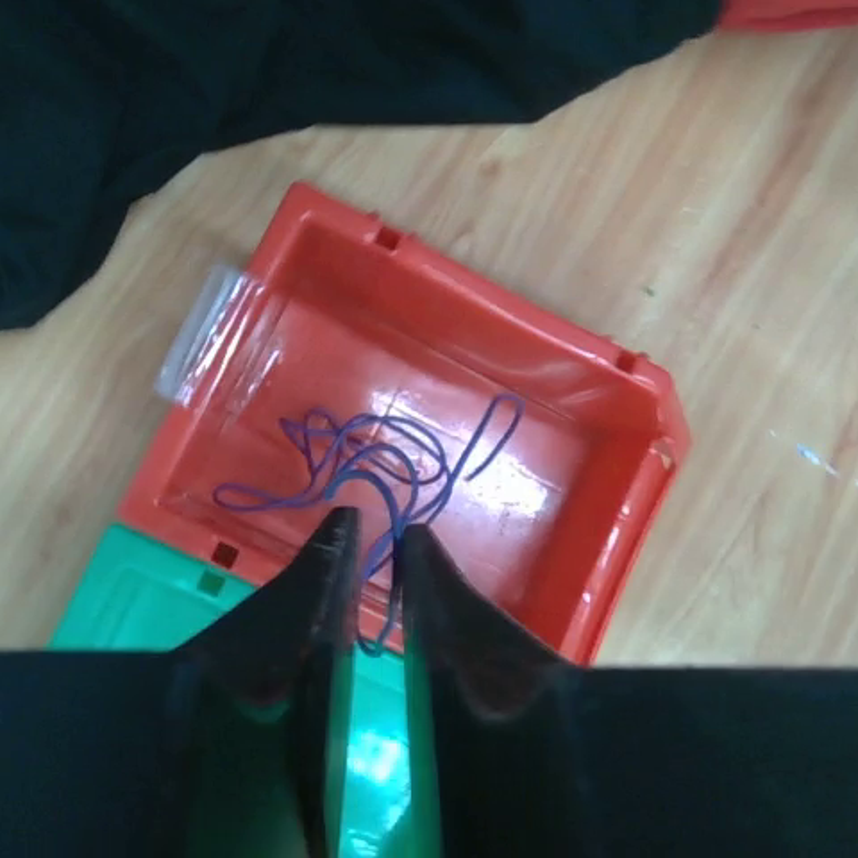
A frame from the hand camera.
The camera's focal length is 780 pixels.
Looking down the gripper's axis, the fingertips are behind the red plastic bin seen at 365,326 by 15.7 cm.
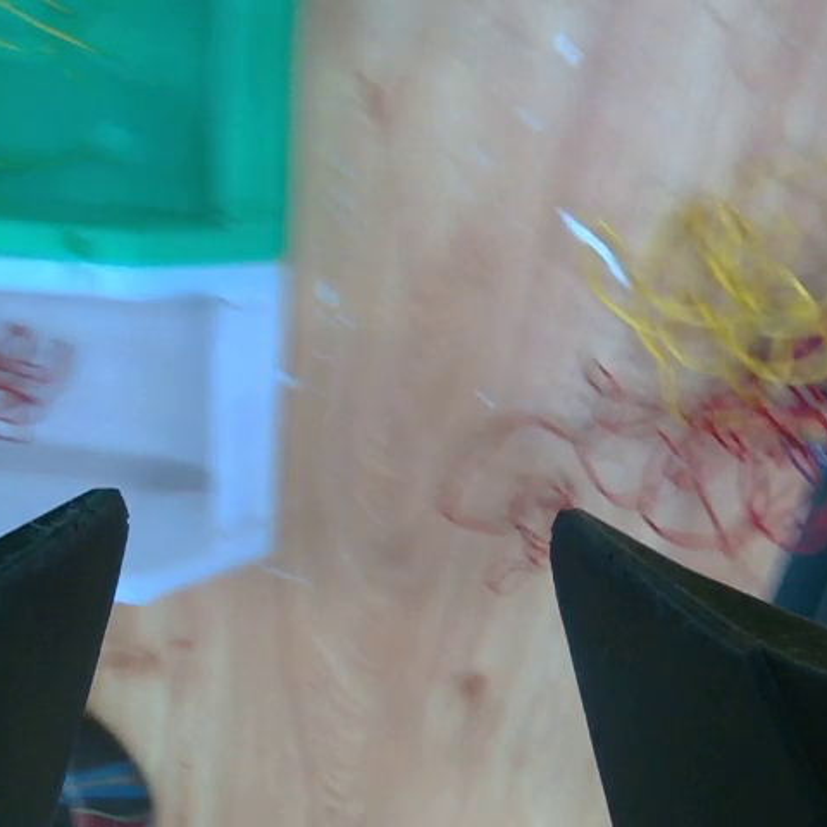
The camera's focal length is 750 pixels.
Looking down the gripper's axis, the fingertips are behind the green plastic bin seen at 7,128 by 19.4 cm.
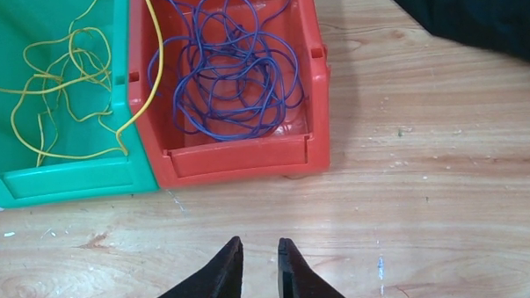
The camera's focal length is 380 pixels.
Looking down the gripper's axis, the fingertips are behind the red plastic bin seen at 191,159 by 10.2 cm.
